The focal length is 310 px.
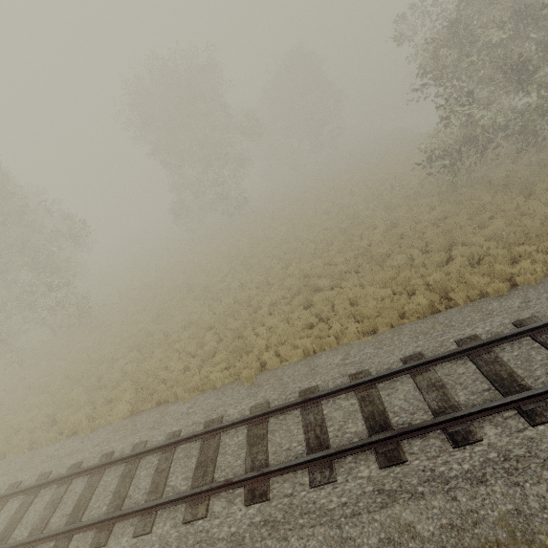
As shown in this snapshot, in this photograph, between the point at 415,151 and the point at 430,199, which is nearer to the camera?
the point at 430,199

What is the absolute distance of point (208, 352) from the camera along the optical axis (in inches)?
481

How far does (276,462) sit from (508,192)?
15706 mm

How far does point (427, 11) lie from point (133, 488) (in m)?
25.4

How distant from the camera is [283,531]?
5.40m

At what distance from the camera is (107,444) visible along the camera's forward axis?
9.38 meters

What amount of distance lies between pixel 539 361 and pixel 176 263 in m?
24.7

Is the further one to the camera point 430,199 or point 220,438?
point 430,199

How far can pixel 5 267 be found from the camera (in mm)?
17900

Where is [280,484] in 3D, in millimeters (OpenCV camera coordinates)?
(135, 4280, 6050)

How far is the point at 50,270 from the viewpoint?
68.6 ft

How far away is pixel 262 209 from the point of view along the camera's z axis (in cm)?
3313

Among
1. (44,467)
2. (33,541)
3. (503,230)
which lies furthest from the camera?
(503,230)

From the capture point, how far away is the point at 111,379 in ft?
43.5

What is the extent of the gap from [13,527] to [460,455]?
35.2ft

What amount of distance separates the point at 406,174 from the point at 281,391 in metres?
20.1

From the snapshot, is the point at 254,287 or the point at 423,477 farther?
the point at 254,287

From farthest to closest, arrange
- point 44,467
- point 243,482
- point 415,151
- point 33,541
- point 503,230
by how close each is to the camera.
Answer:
point 415,151, point 503,230, point 44,467, point 33,541, point 243,482

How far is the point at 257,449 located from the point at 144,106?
3087 centimetres

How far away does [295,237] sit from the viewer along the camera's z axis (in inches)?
847

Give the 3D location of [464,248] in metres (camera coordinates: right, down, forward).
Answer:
(7.27, -0.98, 11.53)
